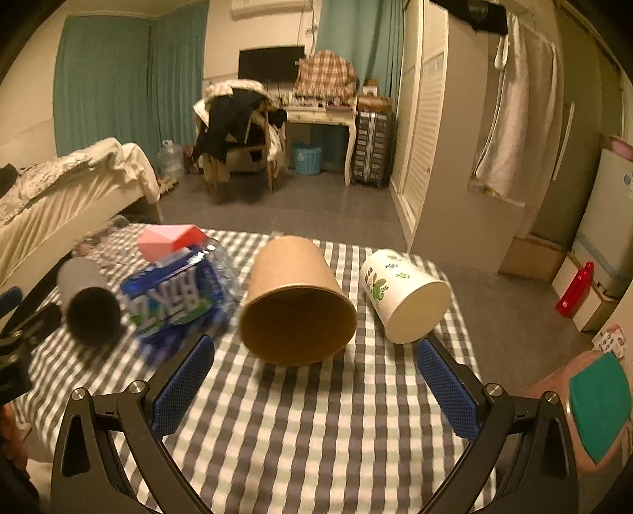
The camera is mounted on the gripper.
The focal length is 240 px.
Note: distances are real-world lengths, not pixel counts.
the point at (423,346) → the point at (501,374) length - 101.3 cm
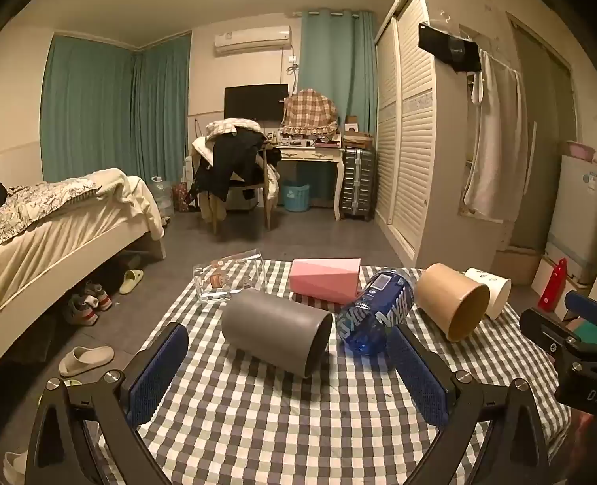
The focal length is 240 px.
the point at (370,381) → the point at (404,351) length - 16.7 cm
